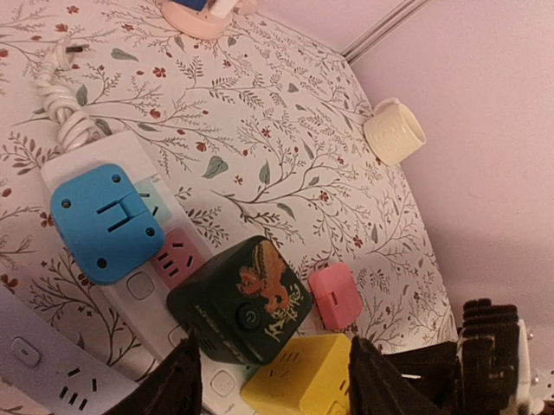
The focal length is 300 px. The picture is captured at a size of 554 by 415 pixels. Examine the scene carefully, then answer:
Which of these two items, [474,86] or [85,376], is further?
[474,86]

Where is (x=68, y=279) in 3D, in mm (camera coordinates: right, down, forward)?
(-137, 51, 159)

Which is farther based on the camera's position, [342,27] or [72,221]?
[342,27]

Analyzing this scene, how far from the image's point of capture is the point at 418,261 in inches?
18.50

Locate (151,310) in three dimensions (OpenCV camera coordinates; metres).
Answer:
(-0.075, 0.065, 0.161)

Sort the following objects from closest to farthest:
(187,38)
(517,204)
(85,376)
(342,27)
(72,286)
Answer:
(85,376) → (72,286) → (187,38) → (517,204) → (342,27)

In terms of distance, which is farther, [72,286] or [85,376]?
[72,286]

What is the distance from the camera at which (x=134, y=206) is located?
166mm

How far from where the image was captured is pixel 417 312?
1.331 feet

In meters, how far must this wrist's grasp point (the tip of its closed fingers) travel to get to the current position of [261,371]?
0.108

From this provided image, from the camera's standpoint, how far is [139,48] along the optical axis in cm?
27.4

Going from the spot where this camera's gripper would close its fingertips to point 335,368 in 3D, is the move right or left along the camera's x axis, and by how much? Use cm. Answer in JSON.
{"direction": "right", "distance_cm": 3.6}

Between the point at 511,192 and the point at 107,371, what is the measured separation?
657 mm

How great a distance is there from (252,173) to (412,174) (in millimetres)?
463

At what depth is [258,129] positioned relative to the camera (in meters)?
0.339

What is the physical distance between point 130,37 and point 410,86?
1.957 feet

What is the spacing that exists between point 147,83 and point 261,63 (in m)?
0.203

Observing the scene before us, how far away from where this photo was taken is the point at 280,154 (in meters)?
0.347

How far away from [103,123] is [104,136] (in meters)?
0.014

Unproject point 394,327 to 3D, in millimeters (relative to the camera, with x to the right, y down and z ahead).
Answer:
(162, 167, 353)

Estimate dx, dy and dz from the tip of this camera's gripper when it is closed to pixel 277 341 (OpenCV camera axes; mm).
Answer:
(1, 19, 47)

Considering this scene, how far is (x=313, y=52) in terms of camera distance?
55.5 cm

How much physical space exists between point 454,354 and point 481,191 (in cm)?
48.7

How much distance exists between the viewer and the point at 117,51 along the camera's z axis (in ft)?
0.831

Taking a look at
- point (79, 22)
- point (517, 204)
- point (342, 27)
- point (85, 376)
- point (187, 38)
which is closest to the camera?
point (85, 376)

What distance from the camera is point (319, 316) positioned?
282 millimetres

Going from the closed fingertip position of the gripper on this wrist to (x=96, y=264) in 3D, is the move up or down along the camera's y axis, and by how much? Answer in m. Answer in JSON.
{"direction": "up", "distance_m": 0.019}
